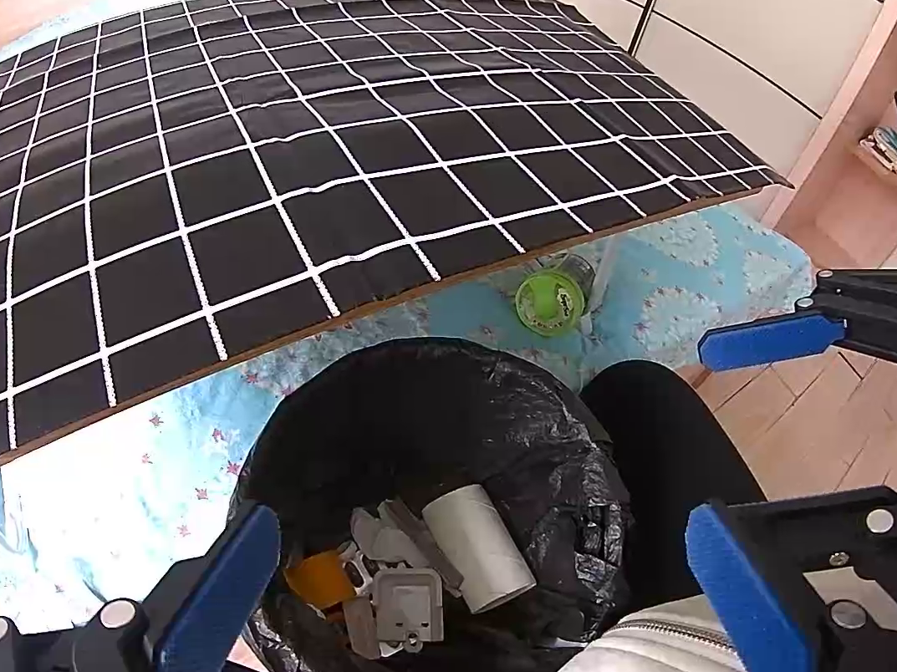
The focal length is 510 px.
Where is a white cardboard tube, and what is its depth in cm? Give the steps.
Pixel: (480, 546)
Edges: (448, 563), (507, 530)
Apparent size = √((507 − 448)² + (563 − 530)²) = 68 px
True size ≈ 5.4 cm
Distance from the camera = focal length × true size ÷ apparent size = 510 × 5.4 ÷ 68 = 40.5 cm
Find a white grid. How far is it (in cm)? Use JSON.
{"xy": [265, 145], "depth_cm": 24.6}
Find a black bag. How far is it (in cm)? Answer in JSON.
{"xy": [430, 370], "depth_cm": 33.3}
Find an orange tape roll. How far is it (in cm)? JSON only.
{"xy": [317, 583], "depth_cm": 35.0}
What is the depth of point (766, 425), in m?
1.224
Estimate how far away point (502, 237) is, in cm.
24.5
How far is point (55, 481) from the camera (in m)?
0.346
